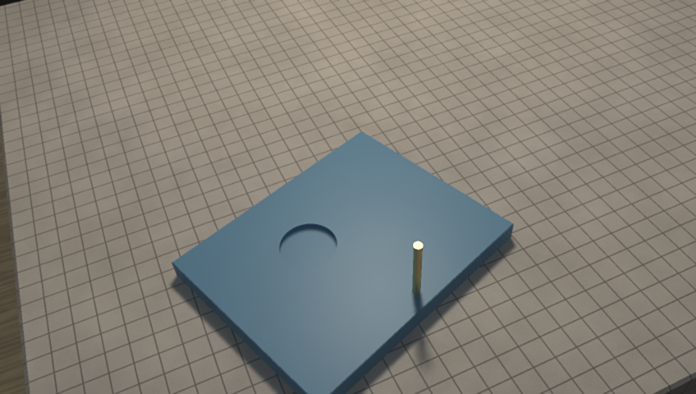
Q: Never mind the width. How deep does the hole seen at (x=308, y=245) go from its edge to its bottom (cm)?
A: 0.4 cm.
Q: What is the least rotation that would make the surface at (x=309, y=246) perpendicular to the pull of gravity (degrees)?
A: 0 deg.
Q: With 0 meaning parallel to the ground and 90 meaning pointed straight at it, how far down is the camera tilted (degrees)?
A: 46 deg.
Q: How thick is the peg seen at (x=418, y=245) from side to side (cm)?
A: 0.5 cm.
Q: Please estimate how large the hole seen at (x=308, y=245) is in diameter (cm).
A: 3.6 cm.
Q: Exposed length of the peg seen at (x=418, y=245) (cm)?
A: 4.1 cm.
